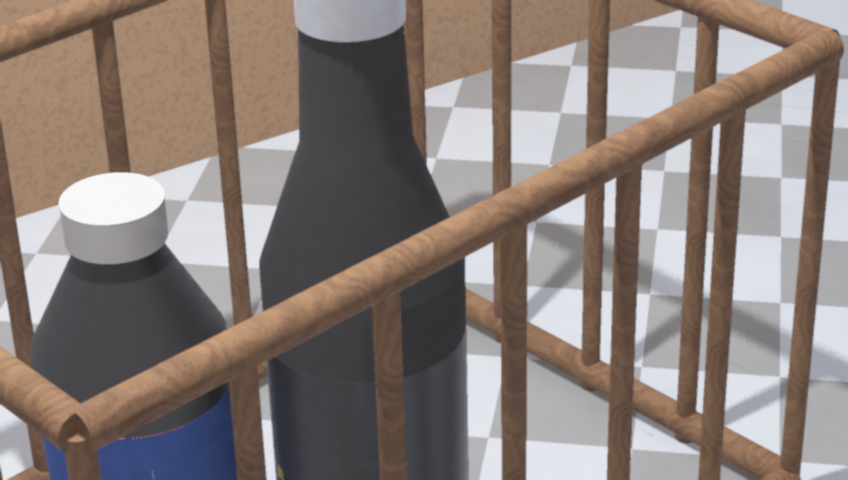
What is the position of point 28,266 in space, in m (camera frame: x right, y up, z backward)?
(-0.170, -0.011, -0.821)

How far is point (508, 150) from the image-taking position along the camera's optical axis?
2.355 feet

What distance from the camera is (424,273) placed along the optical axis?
0.481m

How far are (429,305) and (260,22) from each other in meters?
0.377

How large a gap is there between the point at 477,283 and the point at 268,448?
13.7 cm

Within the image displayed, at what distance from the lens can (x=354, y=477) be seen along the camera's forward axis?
1.832ft

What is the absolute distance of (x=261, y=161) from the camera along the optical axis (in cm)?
89.7

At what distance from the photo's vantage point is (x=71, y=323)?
1.806ft

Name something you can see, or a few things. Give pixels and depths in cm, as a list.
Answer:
- bottle [131,330]: 54.7 cm

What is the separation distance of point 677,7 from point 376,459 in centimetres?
18.2

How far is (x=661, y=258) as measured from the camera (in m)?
0.814

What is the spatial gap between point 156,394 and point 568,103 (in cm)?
53.7

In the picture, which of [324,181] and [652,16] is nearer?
[324,181]

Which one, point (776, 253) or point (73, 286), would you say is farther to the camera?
point (776, 253)

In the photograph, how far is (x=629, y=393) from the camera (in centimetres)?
57.2

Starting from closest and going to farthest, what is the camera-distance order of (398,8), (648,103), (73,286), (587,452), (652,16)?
(398,8), (73,286), (587,452), (648,103), (652,16)

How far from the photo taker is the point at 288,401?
0.556m

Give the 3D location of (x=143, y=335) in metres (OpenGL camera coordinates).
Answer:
(-0.080, -0.027, -0.548)
